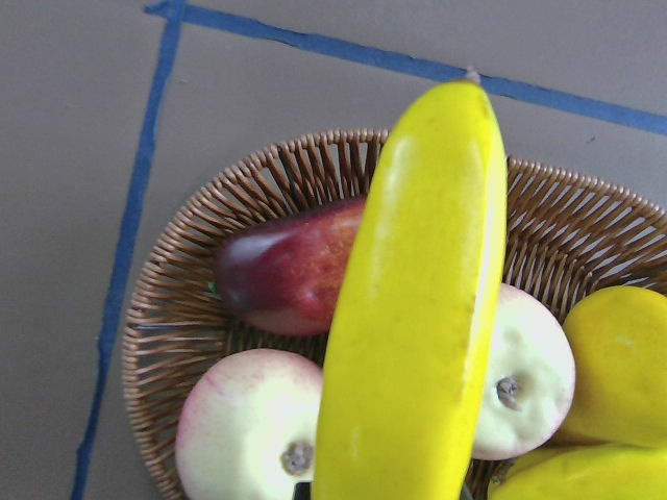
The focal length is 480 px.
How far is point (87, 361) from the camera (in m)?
0.28
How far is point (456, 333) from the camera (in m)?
0.11
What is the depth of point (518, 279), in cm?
27.0
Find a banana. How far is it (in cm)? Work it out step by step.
Location: (415, 307)
Edge pixels: (343, 282), (494, 307)
Apparent size = √((494 − 343)² + (307 − 282)²) = 153 px
True size ≈ 3.8 cm
Distance from the camera = focal length × true size ÷ apparent size = 480 × 3.8 ÷ 153 = 11.9 cm
